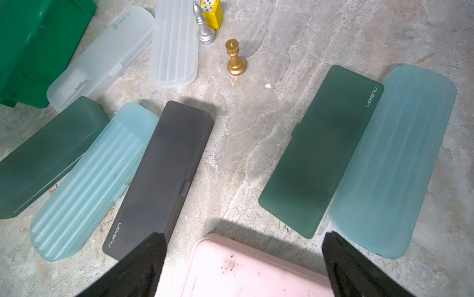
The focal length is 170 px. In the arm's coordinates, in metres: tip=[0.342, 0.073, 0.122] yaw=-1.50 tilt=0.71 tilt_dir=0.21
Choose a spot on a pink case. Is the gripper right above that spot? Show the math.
Pink case: pixel (229, 269)
Where the gripper would land: (250, 214)
Offset right in the image ≈ -0.019 m
Offset up in the image ≈ -0.049 m
Image right, in the arm's axes = (cos(yaw), sin(yaw)) = (cos(-1.50), sin(-1.50)) = (0.071, -0.997)
Image up, in the arm's axes = (-sin(yaw), cos(yaw)) = (0.997, 0.071)
Move = offset right × image right + offset up × image up = -0.019 × (0.071, -0.997) + (-0.049) × (0.997, 0.071) = (-0.050, 0.015) m
Target = tip + move = (0.342, 0.073) + (-0.050, 0.015) = (0.292, 0.088) m
Distance to move = √((-0.050)² + 0.015²) = 0.052 m
Lined up (within 0.02 m)? 0.052 ≥ 0.02, so no
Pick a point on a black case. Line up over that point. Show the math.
Black case: pixel (153, 200)
Where the gripper would land: (250, 214)
Offset right in the image ≈ -0.120 m
Offset up in the image ≈ 0.015 m
Image right, in the arm's axes = (cos(yaw), sin(yaw)) = (cos(-1.50), sin(-1.50)) = (0.071, -0.997)
Image up, in the arm's axes = (-sin(yaw), cos(yaw)) = (0.997, 0.071)
Move = offset right × image right + offset up × image up = -0.120 × (0.071, -0.997) + 0.015 × (0.997, 0.071) = (0.006, 0.121) m
Target = tip + move = (0.342, 0.073) + (0.006, 0.121) = (0.348, 0.194) m
Distance to move = √(0.006² + 0.121²) = 0.121 m
Lined up already (within 0.02 m)? 0.121 ≥ 0.02, so no
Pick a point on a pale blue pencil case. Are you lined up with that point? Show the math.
Pale blue pencil case: pixel (73, 211)
Where the gripper would land: (250, 214)
Offset right in the image ≈ -0.257 m
Offset up in the image ≈ -0.004 m
Image right, in the arm's axes = (cos(yaw), sin(yaw)) = (cos(-1.50), sin(-1.50)) = (0.071, -0.997)
Image up, in the arm's axes = (-sin(yaw), cos(yaw)) = (0.997, 0.071)
Move = offset right × image right + offset up × image up = -0.257 × (0.071, -0.997) + (-0.004) × (0.997, 0.071) = (-0.022, 0.256) m
Target = tip + move = (0.342, 0.073) + (-0.022, 0.256) = (0.320, 0.329) m
Distance to move = √((-0.022)² + 0.256²) = 0.257 m
Lined up (within 0.02 m)? 0.257 ≥ 0.02, so no
